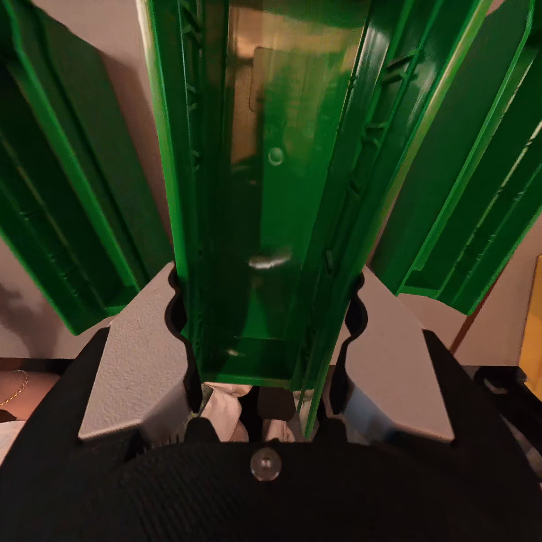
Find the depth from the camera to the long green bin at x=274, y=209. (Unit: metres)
0.19 metres or so.
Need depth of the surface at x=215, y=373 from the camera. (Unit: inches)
8 inches from the camera.
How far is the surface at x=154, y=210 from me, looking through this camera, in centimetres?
Looks like 34 centimetres.
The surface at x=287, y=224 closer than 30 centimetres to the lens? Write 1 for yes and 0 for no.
1
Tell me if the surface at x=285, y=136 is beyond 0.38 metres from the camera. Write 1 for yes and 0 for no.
0
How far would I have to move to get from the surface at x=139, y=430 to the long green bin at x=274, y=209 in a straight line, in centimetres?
I'd say 16 centimetres.
